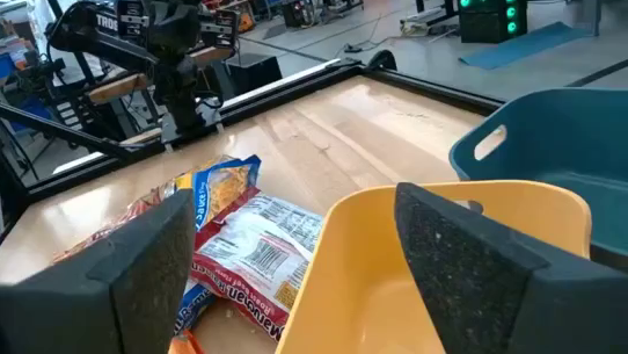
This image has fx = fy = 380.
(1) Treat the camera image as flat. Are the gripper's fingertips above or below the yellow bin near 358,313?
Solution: above
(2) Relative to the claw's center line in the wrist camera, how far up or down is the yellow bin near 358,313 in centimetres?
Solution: down 14.7
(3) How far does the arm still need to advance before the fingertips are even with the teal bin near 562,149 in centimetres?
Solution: 21.2
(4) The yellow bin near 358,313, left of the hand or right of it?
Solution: right
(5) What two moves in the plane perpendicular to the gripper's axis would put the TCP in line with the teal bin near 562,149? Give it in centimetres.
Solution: right 25.8 / down 6.2
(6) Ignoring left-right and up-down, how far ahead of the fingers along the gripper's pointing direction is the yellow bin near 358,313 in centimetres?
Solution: 11.0
